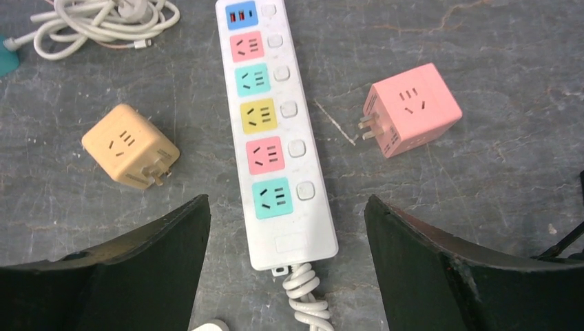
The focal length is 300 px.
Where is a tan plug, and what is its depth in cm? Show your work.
Position in the image: (131, 146)
Edge pixels: (101, 119), (161, 180)
Size in the image = sqrt((161 - 101)**2 + (180 - 119)**2) = 86 px
Physical size ~ 8.1 cm
Distance from the camera = focal length * physical size / size in the image = 300 * 8.1 / 86 = 28.3 cm
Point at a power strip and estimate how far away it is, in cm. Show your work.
Position in the image: (274, 131)
Edge pixels: (237, 170), (319, 159)
Size in the image = sqrt((319 - 237)**2 + (170 - 159)**2) = 83 px
Physical size ~ 7.8 cm
Distance from the camera = focal length * physical size / size in the image = 300 * 7.8 / 83 = 28.2 cm
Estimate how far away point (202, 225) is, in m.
0.135
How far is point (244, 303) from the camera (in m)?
0.280
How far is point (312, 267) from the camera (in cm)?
28.4
